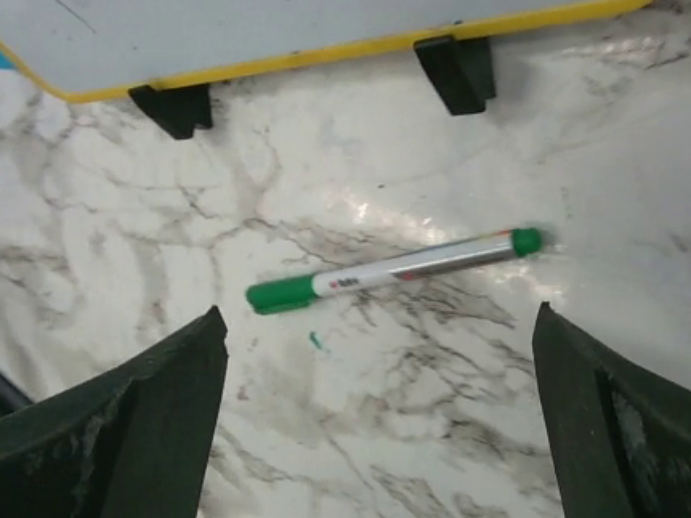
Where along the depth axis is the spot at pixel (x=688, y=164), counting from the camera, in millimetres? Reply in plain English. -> Looking through the camera, the spot at pixel (x=688, y=164) is about 182 millimetres away.
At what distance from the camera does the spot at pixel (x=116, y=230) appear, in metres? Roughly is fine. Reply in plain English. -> The estimated depth of the spot at pixel (x=116, y=230) from the camera is 0.36 metres.
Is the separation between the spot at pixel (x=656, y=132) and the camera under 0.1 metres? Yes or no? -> No.
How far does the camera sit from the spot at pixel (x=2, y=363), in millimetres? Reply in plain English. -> From the viewpoint of this photo, the spot at pixel (x=2, y=363) is 472 millimetres away.
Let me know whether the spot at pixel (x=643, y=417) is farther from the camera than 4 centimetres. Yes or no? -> Yes.
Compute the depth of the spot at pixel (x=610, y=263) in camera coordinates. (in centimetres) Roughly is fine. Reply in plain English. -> The spot at pixel (x=610, y=263) has a depth from the camera of 20 centimetres.
